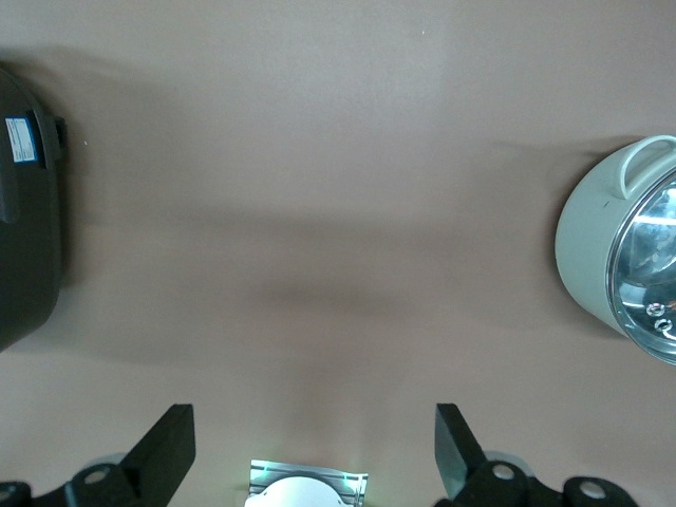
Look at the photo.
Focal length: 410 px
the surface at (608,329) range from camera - 59.3cm
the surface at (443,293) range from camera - 57.8cm
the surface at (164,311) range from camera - 59.1cm
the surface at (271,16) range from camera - 47.4cm
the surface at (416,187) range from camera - 53.2cm
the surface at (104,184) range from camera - 53.5cm
